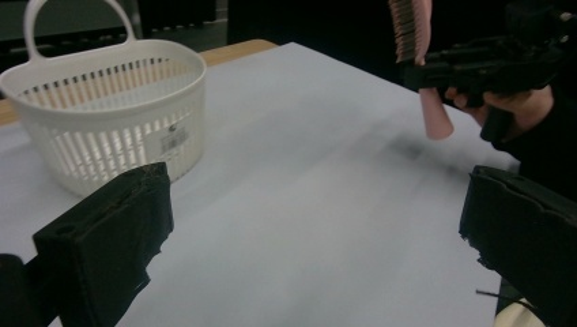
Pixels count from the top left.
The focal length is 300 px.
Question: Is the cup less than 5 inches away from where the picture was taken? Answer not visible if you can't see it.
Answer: not visible

